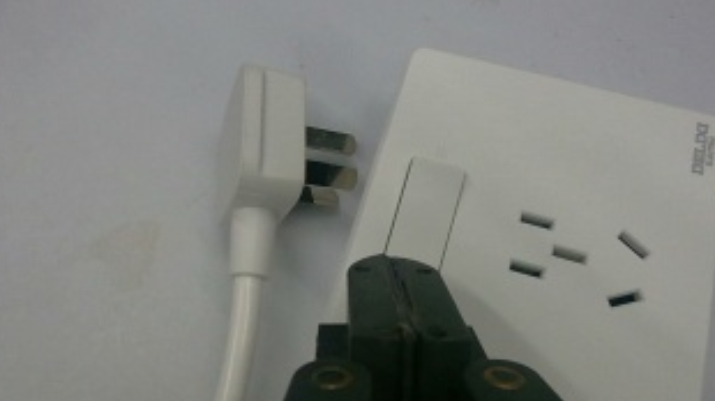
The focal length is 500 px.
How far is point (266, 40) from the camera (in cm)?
16.6
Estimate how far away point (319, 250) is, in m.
0.147
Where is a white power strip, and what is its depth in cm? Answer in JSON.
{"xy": [545, 187], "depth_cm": 12.3}
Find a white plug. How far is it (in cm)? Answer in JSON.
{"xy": [268, 180], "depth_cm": 11.8}
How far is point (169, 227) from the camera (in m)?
0.151
